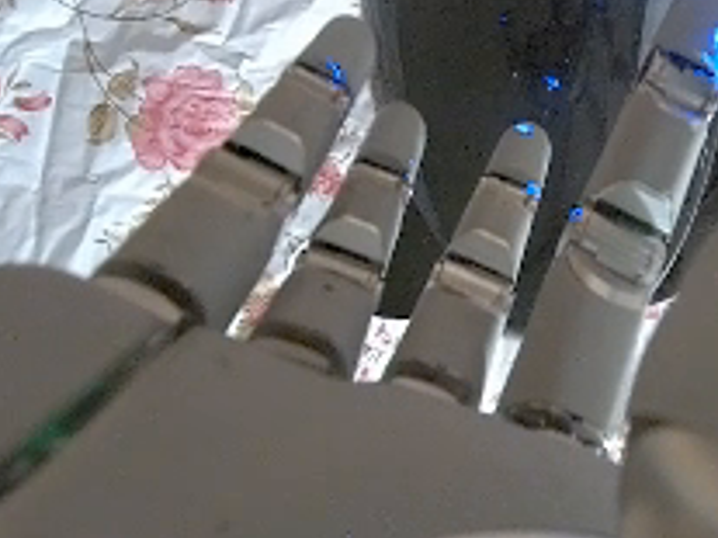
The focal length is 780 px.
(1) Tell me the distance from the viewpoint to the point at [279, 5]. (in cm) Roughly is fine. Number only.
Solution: 66
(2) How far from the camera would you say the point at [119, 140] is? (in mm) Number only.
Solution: 641
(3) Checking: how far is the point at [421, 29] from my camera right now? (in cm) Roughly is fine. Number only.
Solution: 27
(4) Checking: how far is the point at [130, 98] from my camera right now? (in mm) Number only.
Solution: 636
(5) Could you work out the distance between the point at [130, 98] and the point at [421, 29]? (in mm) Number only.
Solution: 417
